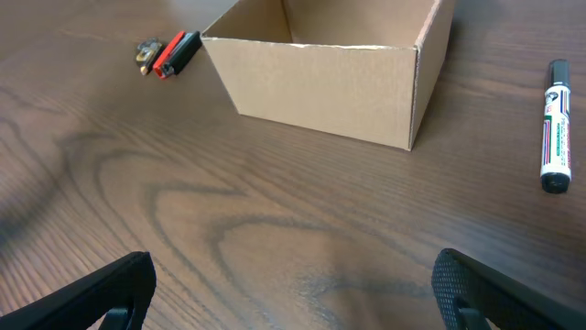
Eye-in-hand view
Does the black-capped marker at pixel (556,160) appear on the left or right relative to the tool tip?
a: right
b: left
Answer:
a: right
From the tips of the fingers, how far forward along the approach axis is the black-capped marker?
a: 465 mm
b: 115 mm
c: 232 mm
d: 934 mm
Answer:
b: 115 mm
